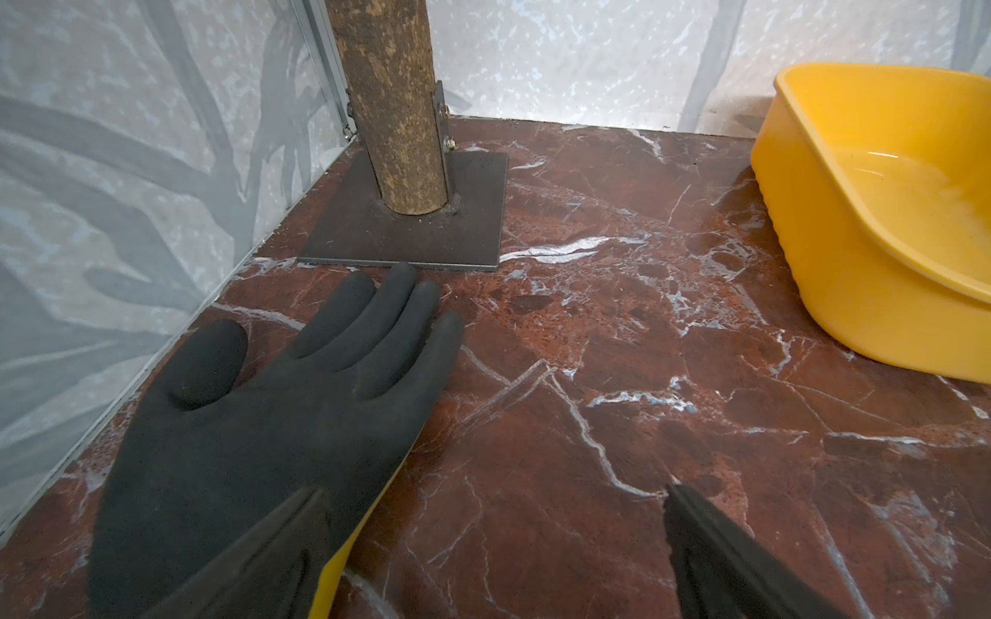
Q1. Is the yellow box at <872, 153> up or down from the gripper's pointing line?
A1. Up

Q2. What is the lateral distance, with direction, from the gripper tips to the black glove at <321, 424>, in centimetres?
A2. Left 6.8cm

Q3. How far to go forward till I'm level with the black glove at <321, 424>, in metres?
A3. 0.041m

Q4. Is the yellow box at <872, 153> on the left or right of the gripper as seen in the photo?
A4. Right

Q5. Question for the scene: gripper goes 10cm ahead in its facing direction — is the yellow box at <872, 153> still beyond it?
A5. Yes

